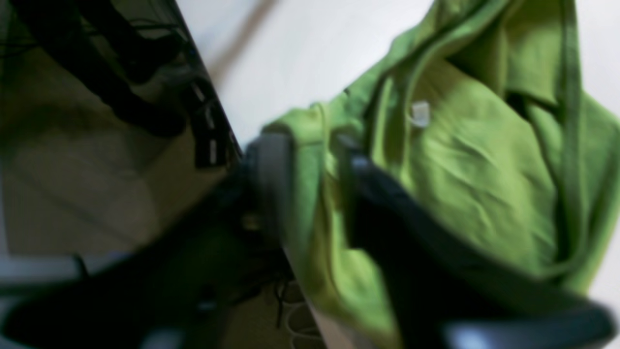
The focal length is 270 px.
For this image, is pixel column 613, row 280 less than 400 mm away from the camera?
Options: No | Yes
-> Yes
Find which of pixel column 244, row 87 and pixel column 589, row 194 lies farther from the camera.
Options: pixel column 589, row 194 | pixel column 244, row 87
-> pixel column 244, row 87
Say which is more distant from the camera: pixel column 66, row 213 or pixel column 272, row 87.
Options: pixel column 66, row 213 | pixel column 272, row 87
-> pixel column 66, row 213
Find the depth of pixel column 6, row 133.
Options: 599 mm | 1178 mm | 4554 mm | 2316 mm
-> 1178 mm
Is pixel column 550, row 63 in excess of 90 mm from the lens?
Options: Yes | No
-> Yes
